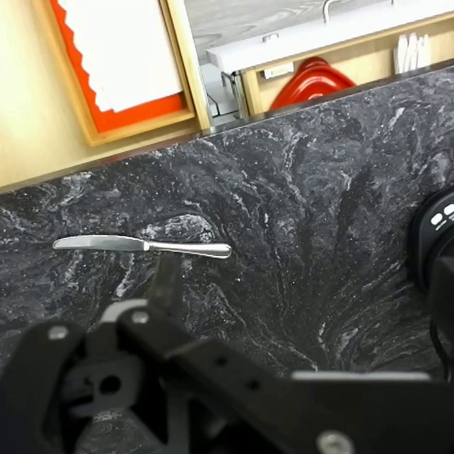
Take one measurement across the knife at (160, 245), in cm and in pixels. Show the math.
True size ≈ 22.6 cm
Edges: (56, 240), (231, 250)
Apparent size = √((231 − 56)² + (250 − 240)²) = 175 px
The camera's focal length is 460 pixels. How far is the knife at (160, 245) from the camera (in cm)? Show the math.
Distance = focal length × true size / apparent size = 460 × 22.6 / 175 = 59.4 cm
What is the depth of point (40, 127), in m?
0.671
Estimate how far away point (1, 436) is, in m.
0.078
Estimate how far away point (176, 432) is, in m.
0.099
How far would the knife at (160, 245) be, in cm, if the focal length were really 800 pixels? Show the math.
Distance = focal length × true size / apparent size = 800 × 22.6 / 175 = 103.3 cm
